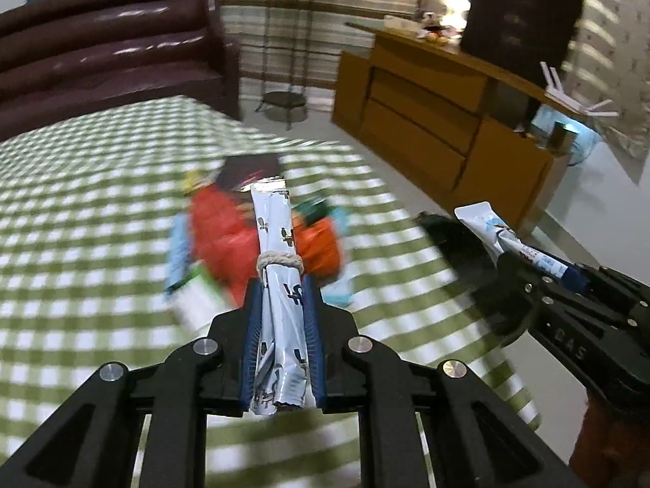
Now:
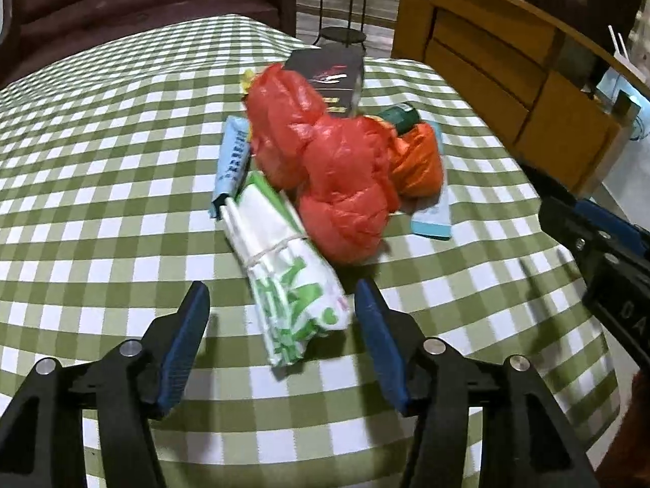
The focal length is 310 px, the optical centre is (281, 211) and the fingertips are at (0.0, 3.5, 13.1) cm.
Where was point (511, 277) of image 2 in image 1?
[406, 329]
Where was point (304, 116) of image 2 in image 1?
[229, 230]
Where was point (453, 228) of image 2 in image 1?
[351, 297]
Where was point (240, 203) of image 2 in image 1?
[182, 291]
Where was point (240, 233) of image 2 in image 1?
[187, 314]
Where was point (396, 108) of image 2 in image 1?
[308, 202]
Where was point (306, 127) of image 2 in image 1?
[231, 238]
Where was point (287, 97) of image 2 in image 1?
[216, 215]
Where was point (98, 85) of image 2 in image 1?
[63, 171]
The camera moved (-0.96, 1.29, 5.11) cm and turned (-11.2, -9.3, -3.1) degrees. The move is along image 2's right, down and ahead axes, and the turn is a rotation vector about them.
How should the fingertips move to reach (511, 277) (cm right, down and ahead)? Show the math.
Same point in image 1: (406, 329)
Lens distortion: too large to triangulate
Depth by eye: about 11.6 cm
Right of the camera: about 11.0 cm
Down from the camera: about 3.2 cm
Offset = (right, down, depth) - fingertips = (11.0, 3.2, 11.6) - (0.0, 3.5, 13.1) = (11.0, -0.3, -1.5) cm
Is that point where the fingertips would close? no
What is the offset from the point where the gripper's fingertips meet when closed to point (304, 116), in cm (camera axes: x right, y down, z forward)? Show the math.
Same point in image 1: (229, 230)
Lens distortion: small
Without the rotation = (229, 230) rotated by (11.2, 9.3, 3.1) degrees = (280, 168)
Parallax in y = 168 - 116 = 52 px
Pixels from centre = 168 - 211 = -43 px
Depth = (focal length * move down - pixels from centre * move ahead) / parallax = (310 * 1.29 - (-43) * 5.11) / 52 = (399.9 - (-219.73)) / 52 = 619.63 / 52 = 11.9 cm
Right of the camera = (x - centre x) * depth / focal length = (304 - 281) * 11.9 / 310 = 0.9 cm
Down from the camera = (y - centre y) * depth / focal length = (116 - 211) * 11.9 / 310 = -3.6 cm
Offset = (right, down, depth) - fingertips = (0.9, -3.6, 11.9) - (0.0, 3.5, 13.1) = (0.9, -7.1, -1.2) cm
Is that point where the fingertips would close? no
